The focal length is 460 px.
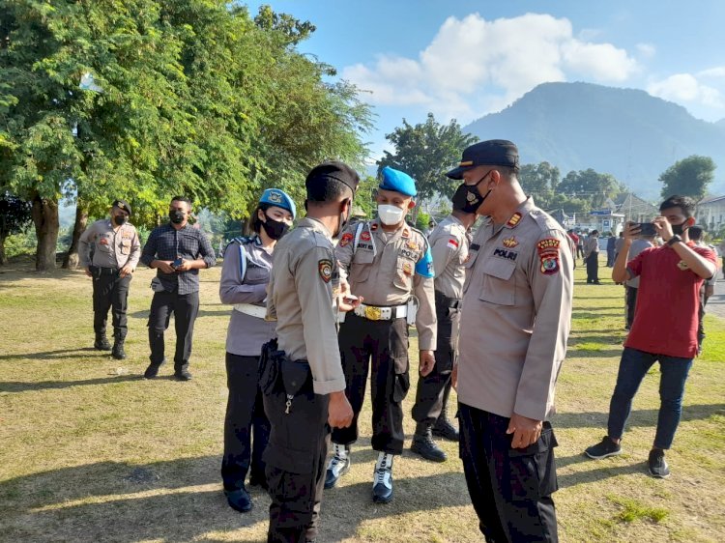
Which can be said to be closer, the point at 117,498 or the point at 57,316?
the point at 117,498

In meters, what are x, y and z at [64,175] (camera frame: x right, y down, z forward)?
(-7.49, -2.42, 11.62)

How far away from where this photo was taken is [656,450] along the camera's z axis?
385cm

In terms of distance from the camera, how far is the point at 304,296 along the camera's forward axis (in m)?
2.12

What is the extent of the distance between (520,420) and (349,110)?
22.5 m

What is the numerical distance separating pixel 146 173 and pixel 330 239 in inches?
503

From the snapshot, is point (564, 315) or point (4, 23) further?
point (4, 23)

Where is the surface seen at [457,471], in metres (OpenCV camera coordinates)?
(0.79, 1.66, 3.85)

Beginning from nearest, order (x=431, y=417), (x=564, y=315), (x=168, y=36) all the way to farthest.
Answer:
(x=564, y=315)
(x=431, y=417)
(x=168, y=36)

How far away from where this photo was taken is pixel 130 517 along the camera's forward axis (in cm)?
304

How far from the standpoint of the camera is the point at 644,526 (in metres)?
3.12

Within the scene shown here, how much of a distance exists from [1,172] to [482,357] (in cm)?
1313

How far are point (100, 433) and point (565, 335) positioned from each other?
416 centimetres

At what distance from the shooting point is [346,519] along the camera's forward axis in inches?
123

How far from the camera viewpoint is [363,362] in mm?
3410

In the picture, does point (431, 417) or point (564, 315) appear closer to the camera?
point (564, 315)

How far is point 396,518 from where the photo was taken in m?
3.16

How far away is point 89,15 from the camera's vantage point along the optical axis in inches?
457

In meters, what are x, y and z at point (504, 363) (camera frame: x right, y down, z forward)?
(0.67, 0.44, 2.19)

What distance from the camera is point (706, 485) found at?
3.68 m

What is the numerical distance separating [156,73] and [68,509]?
1288 centimetres

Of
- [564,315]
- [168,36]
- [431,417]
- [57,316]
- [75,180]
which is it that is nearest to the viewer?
[564,315]

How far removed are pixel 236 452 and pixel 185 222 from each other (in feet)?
11.2
